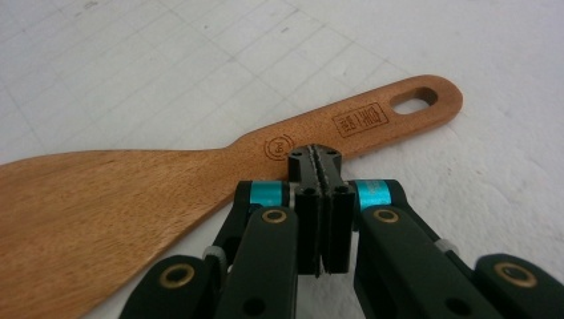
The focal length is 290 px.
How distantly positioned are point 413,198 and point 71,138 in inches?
5.90

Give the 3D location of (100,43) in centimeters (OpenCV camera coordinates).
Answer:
(-10.3, -6.6, 16.2)

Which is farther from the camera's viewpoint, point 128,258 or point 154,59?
point 154,59

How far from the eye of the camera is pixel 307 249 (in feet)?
0.24

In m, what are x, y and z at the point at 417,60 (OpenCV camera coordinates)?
(0.063, -0.046, 0.134)

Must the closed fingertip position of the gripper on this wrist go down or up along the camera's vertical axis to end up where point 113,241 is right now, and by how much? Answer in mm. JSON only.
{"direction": "down", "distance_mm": 20}

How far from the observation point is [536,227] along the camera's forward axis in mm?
96

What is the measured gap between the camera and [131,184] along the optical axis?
0.339ft

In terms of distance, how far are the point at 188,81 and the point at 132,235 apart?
80mm

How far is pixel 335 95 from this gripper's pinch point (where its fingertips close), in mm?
42

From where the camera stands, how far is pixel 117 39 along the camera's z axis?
0.533ft

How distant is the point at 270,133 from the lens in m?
0.10

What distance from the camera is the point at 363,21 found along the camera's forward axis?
14.9 centimetres

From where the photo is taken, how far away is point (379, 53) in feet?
0.45

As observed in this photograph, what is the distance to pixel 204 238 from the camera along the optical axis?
95 millimetres

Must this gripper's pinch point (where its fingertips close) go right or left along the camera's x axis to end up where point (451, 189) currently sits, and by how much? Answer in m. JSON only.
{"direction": "right", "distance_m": 0.053}

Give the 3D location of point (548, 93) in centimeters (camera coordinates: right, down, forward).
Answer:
(11.0, -2.7, 11.8)

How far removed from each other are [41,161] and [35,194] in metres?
0.03

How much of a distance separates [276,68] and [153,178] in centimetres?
7.6

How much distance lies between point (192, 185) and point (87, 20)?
0.481 ft

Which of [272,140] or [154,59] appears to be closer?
[272,140]

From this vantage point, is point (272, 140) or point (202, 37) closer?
point (272, 140)

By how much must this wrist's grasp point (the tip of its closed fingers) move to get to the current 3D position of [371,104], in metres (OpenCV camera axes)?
(0.029, -0.030, 0.009)

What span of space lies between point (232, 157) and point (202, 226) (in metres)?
0.03

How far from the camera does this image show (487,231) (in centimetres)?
9.7

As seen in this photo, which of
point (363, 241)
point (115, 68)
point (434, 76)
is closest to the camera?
point (363, 241)

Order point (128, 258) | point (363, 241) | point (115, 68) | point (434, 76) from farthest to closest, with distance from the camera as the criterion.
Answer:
point (115, 68) → point (434, 76) → point (128, 258) → point (363, 241)
